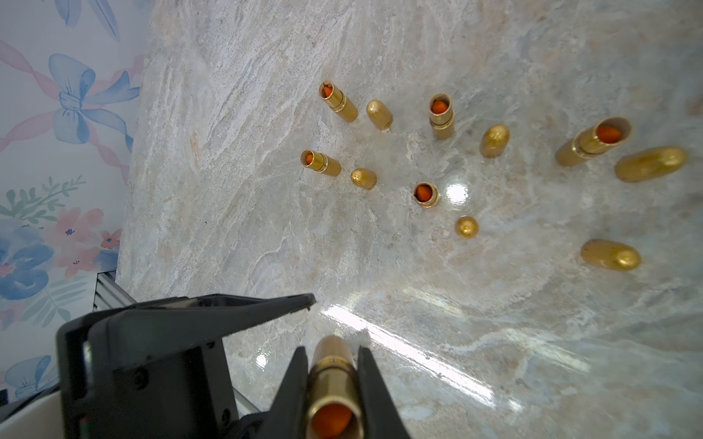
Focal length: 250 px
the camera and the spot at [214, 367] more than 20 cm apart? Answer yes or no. No
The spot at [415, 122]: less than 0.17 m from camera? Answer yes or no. No
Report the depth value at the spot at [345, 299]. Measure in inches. ~11.2 in
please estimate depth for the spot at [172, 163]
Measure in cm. ~43.5 cm
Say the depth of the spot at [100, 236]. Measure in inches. ~21.8 in
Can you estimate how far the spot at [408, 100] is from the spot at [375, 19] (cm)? ~9.6 cm
